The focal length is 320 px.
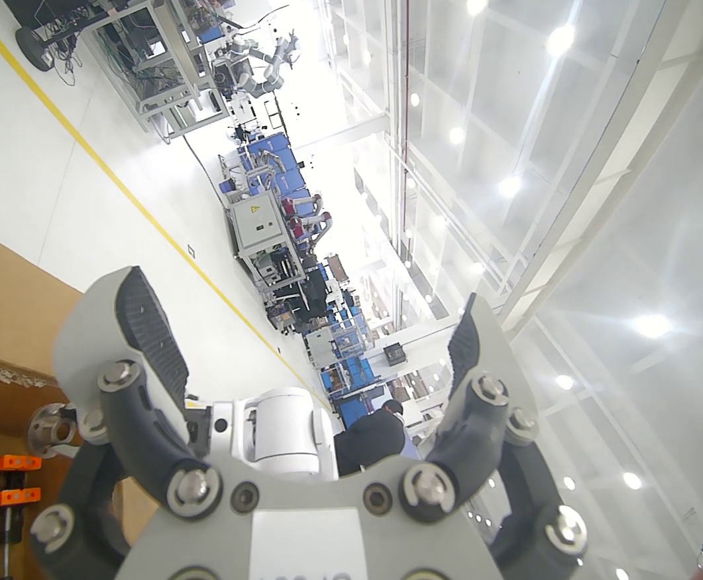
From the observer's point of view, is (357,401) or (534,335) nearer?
(534,335)

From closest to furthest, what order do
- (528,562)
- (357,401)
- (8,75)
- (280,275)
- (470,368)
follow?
(528,562)
(470,368)
(8,75)
(280,275)
(357,401)

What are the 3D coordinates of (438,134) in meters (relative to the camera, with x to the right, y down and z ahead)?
(1.704, -3.025, 6.187)

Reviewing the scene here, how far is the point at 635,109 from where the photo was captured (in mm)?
2422

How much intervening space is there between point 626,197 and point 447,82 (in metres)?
3.599

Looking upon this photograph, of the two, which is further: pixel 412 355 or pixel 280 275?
pixel 412 355

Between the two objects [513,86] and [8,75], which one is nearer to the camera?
[8,75]

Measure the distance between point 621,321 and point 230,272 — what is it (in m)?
4.981

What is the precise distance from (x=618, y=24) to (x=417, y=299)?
6076mm

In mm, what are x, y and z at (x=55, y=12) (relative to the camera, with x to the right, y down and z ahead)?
(-1604, -1522, 1360)

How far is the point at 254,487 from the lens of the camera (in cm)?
6.3

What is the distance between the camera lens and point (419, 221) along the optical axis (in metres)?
7.366

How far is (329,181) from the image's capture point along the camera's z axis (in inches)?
286.44

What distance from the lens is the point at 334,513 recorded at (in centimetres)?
6.1

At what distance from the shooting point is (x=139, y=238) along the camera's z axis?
1.978m

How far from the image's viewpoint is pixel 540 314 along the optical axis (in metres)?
5.537

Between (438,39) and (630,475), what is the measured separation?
7383 mm

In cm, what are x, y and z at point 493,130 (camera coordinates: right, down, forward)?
(219.8, -244.6, 494.2)

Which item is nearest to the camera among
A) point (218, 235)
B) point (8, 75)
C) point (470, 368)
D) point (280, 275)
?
point (470, 368)

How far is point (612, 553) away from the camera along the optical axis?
5273 millimetres

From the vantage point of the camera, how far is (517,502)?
0.082 meters

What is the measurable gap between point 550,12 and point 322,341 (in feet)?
20.551

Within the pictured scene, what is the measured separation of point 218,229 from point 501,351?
14.441 feet
